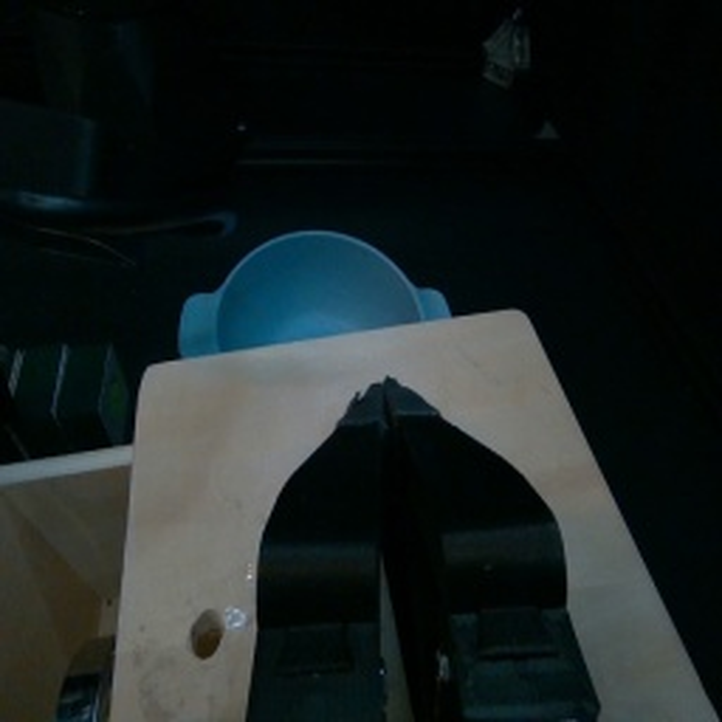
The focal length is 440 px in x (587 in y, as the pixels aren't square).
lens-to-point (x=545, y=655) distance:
6.7 cm
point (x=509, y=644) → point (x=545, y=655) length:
0.5 cm
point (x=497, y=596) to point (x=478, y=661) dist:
0.8 cm
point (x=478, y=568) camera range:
7.1 cm
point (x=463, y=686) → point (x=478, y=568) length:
1.3 cm
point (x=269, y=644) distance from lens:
6.9 cm
